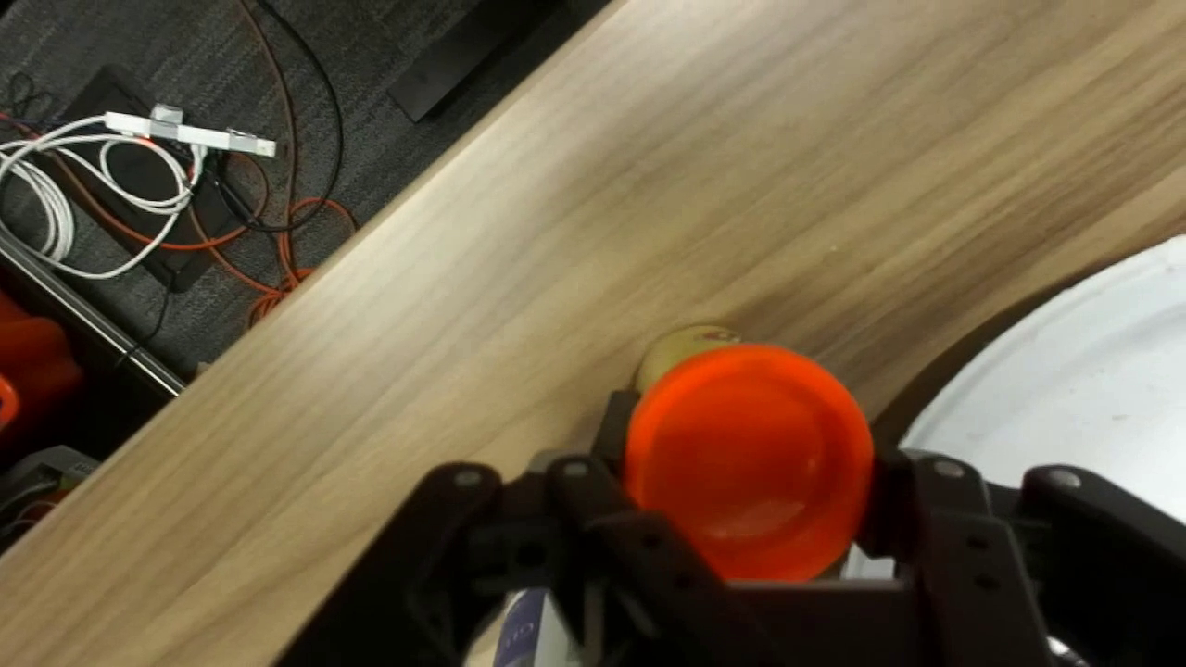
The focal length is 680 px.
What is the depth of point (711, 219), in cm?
17.7
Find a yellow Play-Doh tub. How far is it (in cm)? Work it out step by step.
Pixel: (740, 434)
Edge pixels: (629, 418), (866, 504)
Size in the image = √((866 − 629)² + (504 − 418)²) = 252 px
Real size ≈ 4.9 cm
Depth = focal length × real size / size in the image = 680 × 4.9 / 252 = 13.2 cm
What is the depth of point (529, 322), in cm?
18.5
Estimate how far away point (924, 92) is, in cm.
16.9
